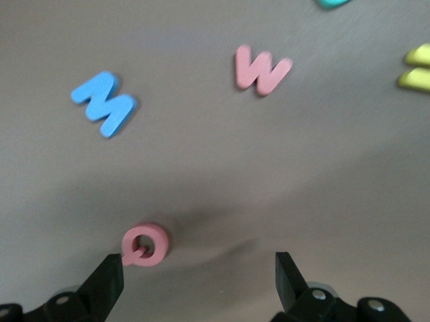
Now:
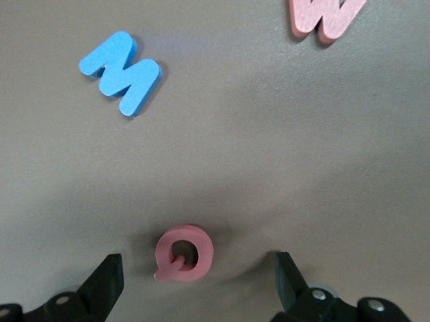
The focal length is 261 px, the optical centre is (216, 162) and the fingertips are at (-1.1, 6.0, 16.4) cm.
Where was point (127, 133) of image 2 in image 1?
[106, 148]
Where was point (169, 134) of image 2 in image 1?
[140, 151]
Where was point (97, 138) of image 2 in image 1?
[82, 151]
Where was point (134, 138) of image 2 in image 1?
[112, 152]
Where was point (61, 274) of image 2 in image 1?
[59, 261]
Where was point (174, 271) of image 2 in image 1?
[136, 258]
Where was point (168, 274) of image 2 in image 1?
[131, 260]
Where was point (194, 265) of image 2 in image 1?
[152, 254]
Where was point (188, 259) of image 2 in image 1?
[148, 249]
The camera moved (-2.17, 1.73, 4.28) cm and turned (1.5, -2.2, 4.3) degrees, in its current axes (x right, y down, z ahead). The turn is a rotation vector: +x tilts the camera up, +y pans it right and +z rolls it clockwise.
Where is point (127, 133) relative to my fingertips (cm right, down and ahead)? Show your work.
In image 1: (106, 148)
Lens distortion: small
With the camera's turn undone = (106, 148) rotated by (-1.5, 2.2, -4.3) degrees = (117, 163)
Shift in y = 163 − 133 = 30 px
Pixels from centre = 163 − 162 = 1 px
Depth = (focal length × move down − pixels from centre × move ahead) ÷ shift = (261 × 1.73 − 1 × 4.28) ÷ 30 = (451.53 − 4.28) ÷ 30 = 447.25 ÷ 30 = 14.9 cm
Right of the camera = (x − centre x) × depth ÷ focal length = (127 − 216) × 14.9 ÷ 261 = -5.1 cm
Down from the camera = (y − centre y) × depth ÷ focal length = (133 − 162) × 14.9 ÷ 261 = -1.7 cm
Offset = (right, down, depth) − fingertips = (-5.1, -1.7, 14.9) − (-1.1, 6.0, 16.4) = (-4.0, -7.7, -1.5) cm
Between the fingers? no
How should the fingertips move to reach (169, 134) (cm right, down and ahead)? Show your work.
In image 1: (140, 151)
Lens distortion: small
With the camera's turn undone = (140, 151) rotated by (-1.5, 2.2, -4.3) degrees = (150, 163)
Shift in y = 163 − 134 = 29 px
Pixels from centre = 163 − 162 = 1 px
Depth = (focal length × move down − pixels from centre × move ahead) ÷ shift = (261 × 1.73 − 1 × 4.28) ÷ 29 = (451.53 − 4.28) ÷ 29 = 447.25 ÷ 29 = 15.4 cm
Right of the camera = (x − centre x) × depth ÷ focal length = (169 − 216) × 15.4 ÷ 261 = -2.8 cm
Down from the camera = (y − centre y) × depth ÷ focal length = (134 − 162) × 15.4 ÷ 261 = -1.7 cm
Offset = (right, down, depth) − fingertips = (-2.8, -1.7, 15.4) − (-1.1, 6.0, 16.4) = (-1.7, -7.7, -1.0) cm
Between the fingers? no
